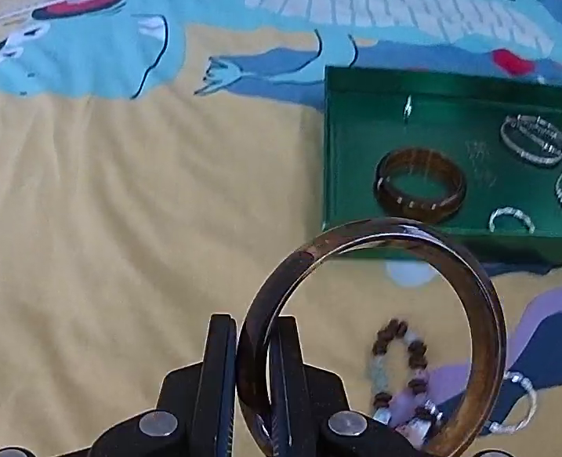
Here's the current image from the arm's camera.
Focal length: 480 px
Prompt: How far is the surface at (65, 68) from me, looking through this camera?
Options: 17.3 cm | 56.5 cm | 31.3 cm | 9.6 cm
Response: 56.5 cm

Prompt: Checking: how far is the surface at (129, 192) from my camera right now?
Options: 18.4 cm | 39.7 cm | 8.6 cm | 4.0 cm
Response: 39.7 cm

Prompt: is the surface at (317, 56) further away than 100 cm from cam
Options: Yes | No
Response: No

